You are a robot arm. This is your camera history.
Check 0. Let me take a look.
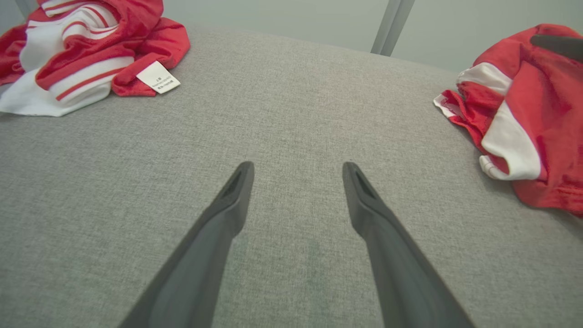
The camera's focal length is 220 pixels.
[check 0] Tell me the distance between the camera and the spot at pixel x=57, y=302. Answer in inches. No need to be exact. About 4 inches.
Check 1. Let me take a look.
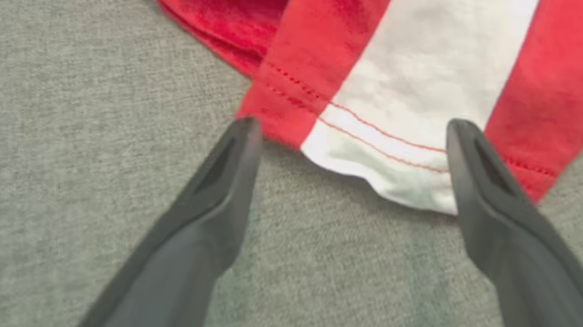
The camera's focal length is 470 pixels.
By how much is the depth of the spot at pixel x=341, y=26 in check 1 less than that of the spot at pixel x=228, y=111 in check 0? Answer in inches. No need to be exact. 3 inches.
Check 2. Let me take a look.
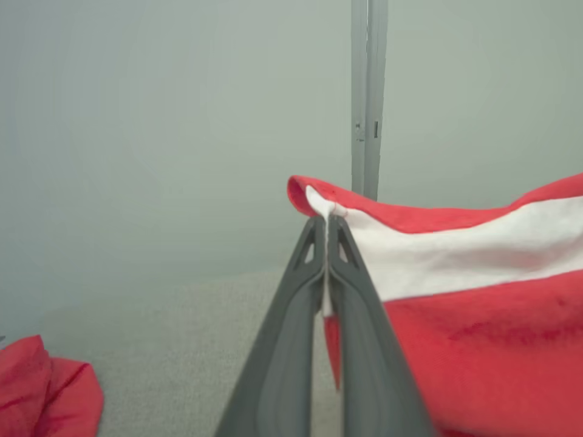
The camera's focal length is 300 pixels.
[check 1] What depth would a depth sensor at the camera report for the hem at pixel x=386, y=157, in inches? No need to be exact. About 5 inches.
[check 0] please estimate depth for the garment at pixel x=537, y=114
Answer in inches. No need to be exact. About 7 inches.
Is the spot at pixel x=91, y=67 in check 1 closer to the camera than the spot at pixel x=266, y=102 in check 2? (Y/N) Y.
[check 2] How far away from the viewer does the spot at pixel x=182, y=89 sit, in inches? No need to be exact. About 20 inches.
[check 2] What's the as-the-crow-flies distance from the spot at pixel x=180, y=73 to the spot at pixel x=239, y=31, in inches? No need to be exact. About 5 inches.
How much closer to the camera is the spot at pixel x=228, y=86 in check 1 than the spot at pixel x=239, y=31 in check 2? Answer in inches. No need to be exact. 13 inches.
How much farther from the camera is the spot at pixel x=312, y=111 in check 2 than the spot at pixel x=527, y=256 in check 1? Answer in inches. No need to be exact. 19 inches.
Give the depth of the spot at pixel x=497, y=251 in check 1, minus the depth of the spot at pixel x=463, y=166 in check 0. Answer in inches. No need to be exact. -5 inches.
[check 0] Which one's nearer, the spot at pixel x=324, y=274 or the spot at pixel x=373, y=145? The spot at pixel x=324, y=274.
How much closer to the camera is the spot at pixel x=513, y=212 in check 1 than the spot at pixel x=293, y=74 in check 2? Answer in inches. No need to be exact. 18 inches.
